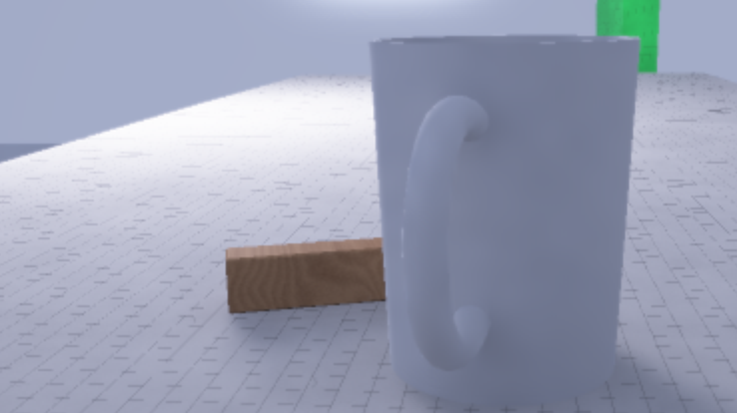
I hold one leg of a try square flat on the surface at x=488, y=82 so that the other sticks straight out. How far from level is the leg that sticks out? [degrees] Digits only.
2
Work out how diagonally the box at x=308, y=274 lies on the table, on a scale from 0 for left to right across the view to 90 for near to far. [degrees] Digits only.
8
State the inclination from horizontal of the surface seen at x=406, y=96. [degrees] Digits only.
88
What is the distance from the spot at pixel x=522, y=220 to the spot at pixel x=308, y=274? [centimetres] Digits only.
11.5
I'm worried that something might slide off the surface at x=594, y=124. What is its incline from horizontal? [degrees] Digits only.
88
